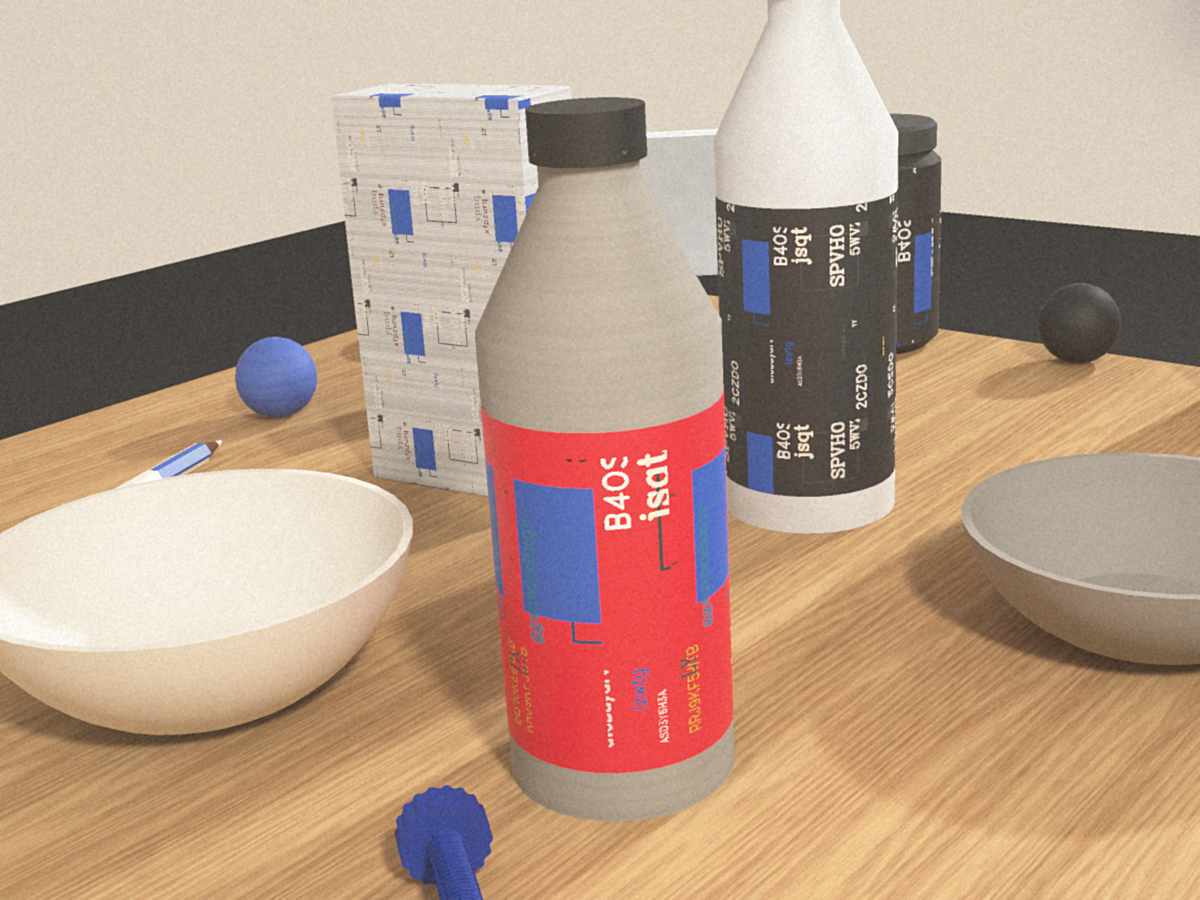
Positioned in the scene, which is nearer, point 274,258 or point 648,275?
point 648,275

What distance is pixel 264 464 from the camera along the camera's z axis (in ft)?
2.31

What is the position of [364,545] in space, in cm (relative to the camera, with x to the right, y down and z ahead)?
(-8.0, 3.3, 52.9)

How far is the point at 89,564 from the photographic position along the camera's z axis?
1.747 ft

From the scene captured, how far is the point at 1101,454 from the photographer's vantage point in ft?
1.80

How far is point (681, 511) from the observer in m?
0.39

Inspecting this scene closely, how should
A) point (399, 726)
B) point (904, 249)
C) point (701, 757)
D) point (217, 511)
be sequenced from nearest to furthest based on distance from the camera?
1. point (701, 757)
2. point (399, 726)
3. point (217, 511)
4. point (904, 249)

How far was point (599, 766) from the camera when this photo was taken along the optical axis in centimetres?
41.3

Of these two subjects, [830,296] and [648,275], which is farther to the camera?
[830,296]

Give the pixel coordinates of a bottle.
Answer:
(607, 484)

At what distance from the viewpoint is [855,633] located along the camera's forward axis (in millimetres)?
514

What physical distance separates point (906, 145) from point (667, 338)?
0.43m

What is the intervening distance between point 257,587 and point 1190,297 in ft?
13.96

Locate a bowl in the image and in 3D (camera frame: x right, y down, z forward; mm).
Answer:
[197,587], at (-142, 48, 545)

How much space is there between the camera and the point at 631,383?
14.86 inches

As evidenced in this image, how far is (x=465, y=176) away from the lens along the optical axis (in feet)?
1.98

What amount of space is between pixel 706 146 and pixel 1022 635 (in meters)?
1.71

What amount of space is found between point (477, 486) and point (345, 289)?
4495mm

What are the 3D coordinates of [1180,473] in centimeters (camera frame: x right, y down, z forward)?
(20.3, 0.8, 54.3)
